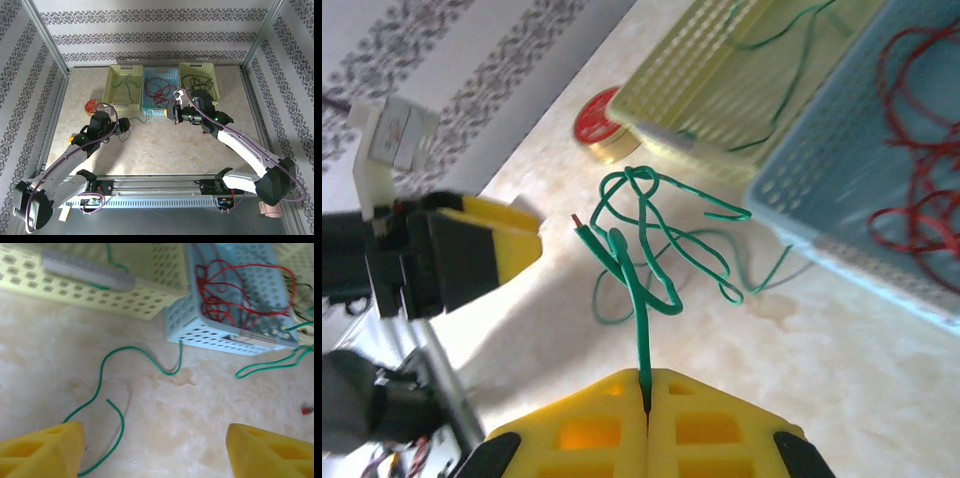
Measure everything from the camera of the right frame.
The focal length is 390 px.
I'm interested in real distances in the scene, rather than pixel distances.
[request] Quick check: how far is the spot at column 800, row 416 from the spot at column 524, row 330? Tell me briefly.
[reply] Around 30.6 centimetres, point to point.
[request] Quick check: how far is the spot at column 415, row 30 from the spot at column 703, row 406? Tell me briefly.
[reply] Around 69.0 centimetres, point to point.
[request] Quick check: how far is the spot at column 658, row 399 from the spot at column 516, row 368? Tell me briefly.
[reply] Around 40.3 centimetres, point to point.
